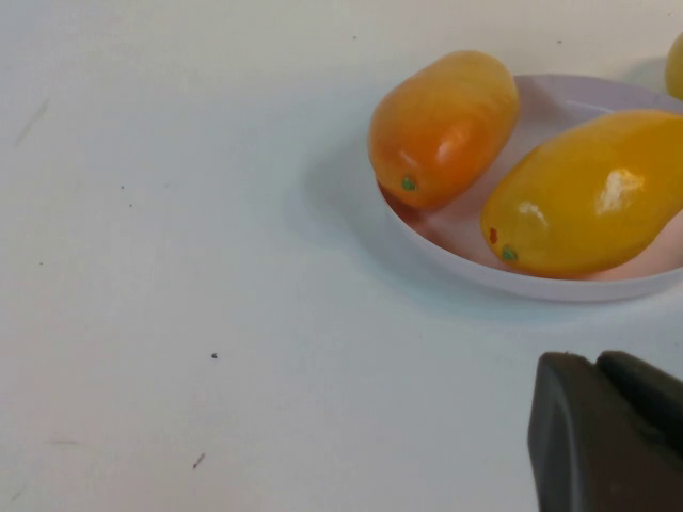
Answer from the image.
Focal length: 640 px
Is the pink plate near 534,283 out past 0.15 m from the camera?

yes

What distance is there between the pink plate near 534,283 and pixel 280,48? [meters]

0.337

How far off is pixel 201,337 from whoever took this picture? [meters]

0.293

